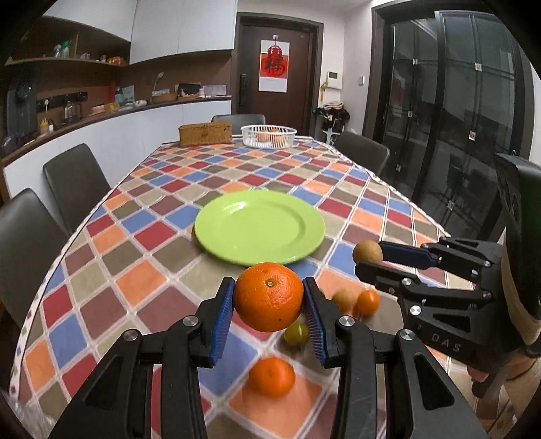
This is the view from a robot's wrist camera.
**Question:** How long would a straight line from the spot at pixel (x=248, y=405) to the green fruit at (x=296, y=333) be (mm)?
**Answer:** 87 millimeters

**Question:** How long would a straight line from the green plate at (x=259, y=226) to the white basket at (x=269, y=136) be (mm)?
**Answer:** 604 millimeters

**Question:** How long would a straight line from the spot at pixel (x=240, y=101) to the woven box at (x=205, y=133) be (mm)?
**Answer:** 1569 millimeters

**Question:** How long would a straight line from the spot at pixel (x=101, y=305) to the spot at pixel (x=389, y=195) be (mm)?
**Answer:** 712 millimeters

